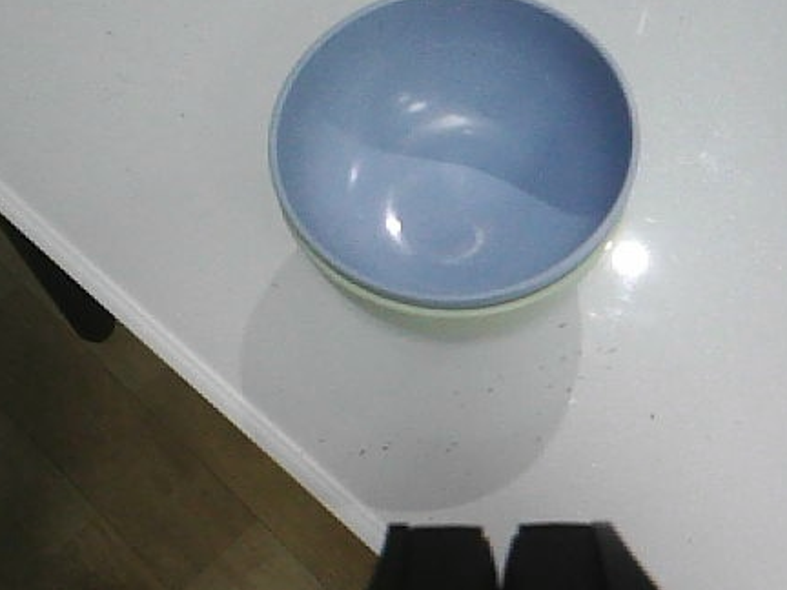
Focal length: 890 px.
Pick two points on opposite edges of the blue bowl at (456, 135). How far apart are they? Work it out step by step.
Real span ≈ 13.4 cm
Edges: (270, 150), (633, 150)
Apparent span = 633 - 270 = 363 px
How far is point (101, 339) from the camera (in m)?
1.212
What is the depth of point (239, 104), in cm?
42.6
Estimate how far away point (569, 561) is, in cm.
10.6
